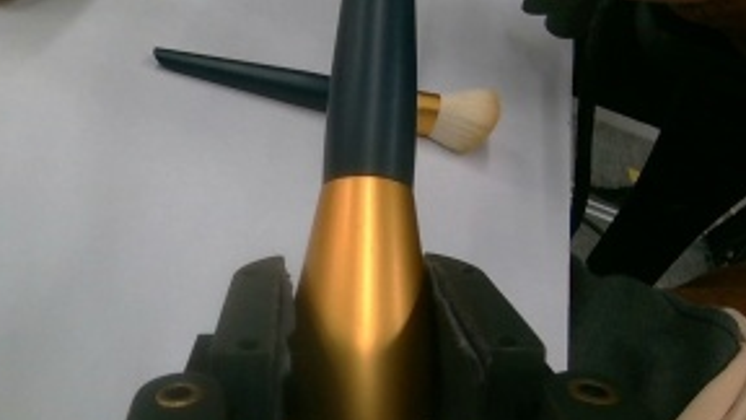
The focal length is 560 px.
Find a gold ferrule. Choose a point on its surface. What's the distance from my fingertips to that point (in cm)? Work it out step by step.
Where the fingertips would meet: at (348, 305), depth ≈ 11.4 cm
Gold ferrule: at (358, 385), depth ≈ 7.6 cm
Forward = object depth - fingertip depth = 7.6 - 11.4 = -3.8 cm
Right of the fingertips ≈ -0.2 cm
Down from the fingertips ≈ 0.8 cm
Straight-line distance = √(forward² + right² + down²) = √((-3.8)² + (-0.2)² + 0.8²) = 3.9 cm
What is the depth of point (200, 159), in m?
0.25
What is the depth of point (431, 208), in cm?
27.2
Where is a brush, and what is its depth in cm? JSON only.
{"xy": [454, 117], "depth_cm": 28.5}
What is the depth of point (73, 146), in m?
0.24
